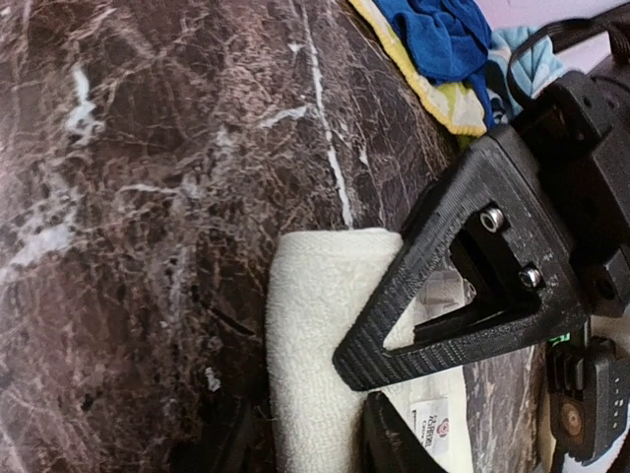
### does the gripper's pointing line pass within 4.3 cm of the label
No.

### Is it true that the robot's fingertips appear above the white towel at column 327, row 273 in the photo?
No.

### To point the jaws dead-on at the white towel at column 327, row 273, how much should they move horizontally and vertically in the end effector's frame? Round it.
Right: 1 cm, up: 4 cm.

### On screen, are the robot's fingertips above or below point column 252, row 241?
Below.

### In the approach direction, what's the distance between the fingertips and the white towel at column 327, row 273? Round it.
2 cm.

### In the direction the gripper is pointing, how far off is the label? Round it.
2 cm.

